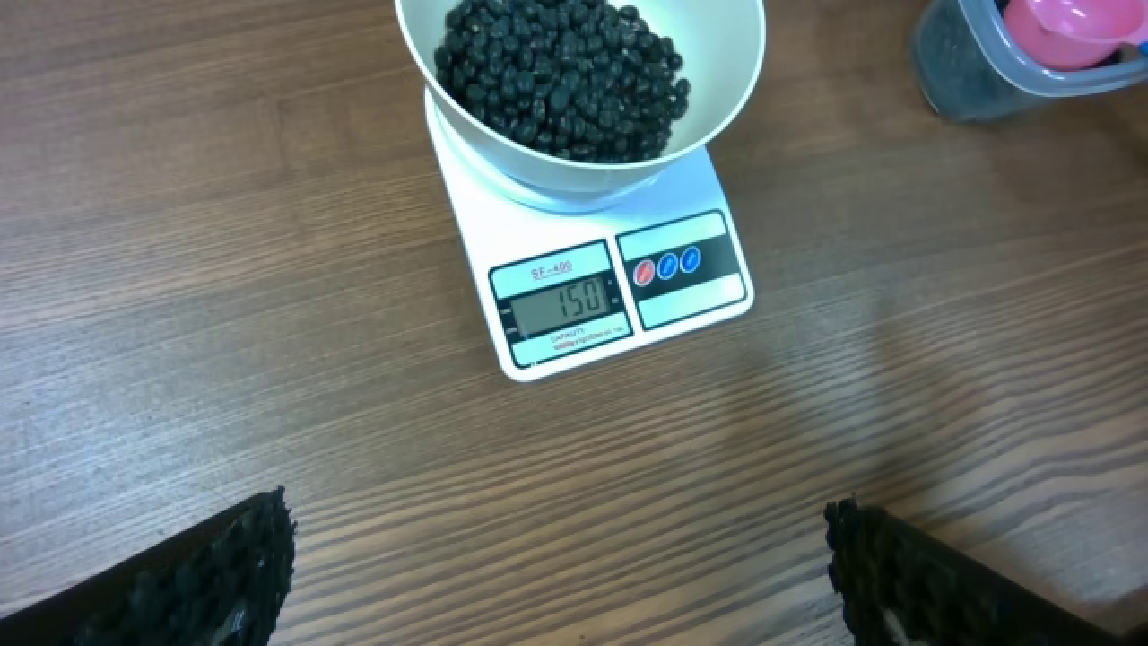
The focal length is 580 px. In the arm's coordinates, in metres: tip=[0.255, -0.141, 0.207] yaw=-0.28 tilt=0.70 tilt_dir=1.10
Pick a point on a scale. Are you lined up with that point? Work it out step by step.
Scale: at (612, 271)
Where the gripper would land if lowered straight down: (505, 480)
Error right in the picture ~ 0.052 m
Error up in the picture ~ 0.111 m
Picture right, in the arm's axes = (cos(yaw), sin(yaw)) = (cos(-0.28), sin(-0.28)) = (0.961, -0.276)
Picture up, in the arm's axes = (-sin(yaw), cos(yaw)) = (0.276, 0.961)
Move = error right * picture right + error up * picture up = 0.052 * (0.961, -0.276) + 0.111 * (0.276, 0.961) = (0.081, 0.092) m
Target = tip + move = (0.255, -0.141) + (0.081, 0.092) = (0.336, -0.049) m
Distance to move = sqrt(0.081**2 + 0.092**2) = 0.123 m
Lined up (within 0.02 m)? 0.123 >= 0.02, so no
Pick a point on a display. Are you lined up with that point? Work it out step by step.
Display: at (576, 302)
Where the gripper would land if lowered straight down: (505, 480)
Error right in the picture ~ 0.033 m
Error up in the picture ~ 0.094 m
Picture right, in the arm's axes = (cos(yaw), sin(yaw)) = (cos(-0.28), sin(-0.28)) = (0.961, -0.276)
Picture up, in the arm's axes = (-sin(yaw), cos(yaw)) = (0.276, 0.961)
Move = error right * picture right + error up * picture up = 0.033 * (0.961, -0.276) + 0.094 * (0.276, 0.961) = (0.058, 0.081) m
Target = tip + move = (0.255, -0.141) + (0.058, 0.081) = (0.313, -0.060) m
Distance to move = sqrt(0.058**2 + 0.081**2) = 0.100 m
Lined up (within 0.02 m)? 0.100 >= 0.02, so no
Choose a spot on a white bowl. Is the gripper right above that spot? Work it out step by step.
White bowl: at (714, 27)
Where the gripper would land if lowered straight down: (505, 480)
Error right in the picture ~ 0.095 m
Error up in the picture ~ 0.229 m
Picture right, in the arm's axes = (cos(yaw), sin(yaw)) = (cos(-0.28), sin(-0.28)) = (0.961, -0.276)
Picture up, in the arm's axes = (-sin(yaw), cos(yaw)) = (0.276, 0.961)
Move = error right * picture right + error up * picture up = 0.095 * (0.961, -0.276) + 0.229 * (0.276, 0.961) = (0.154, 0.194) m
Target = tip + move = (0.255, -0.141) + (0.154, 0.194) = (0.409, 0.053) m
Distance to move = sqrt(0.154**2 + 0.194**2) = 0.248 m
Lined up (within 0.02 m)? 0.248 >= 0.02, so no
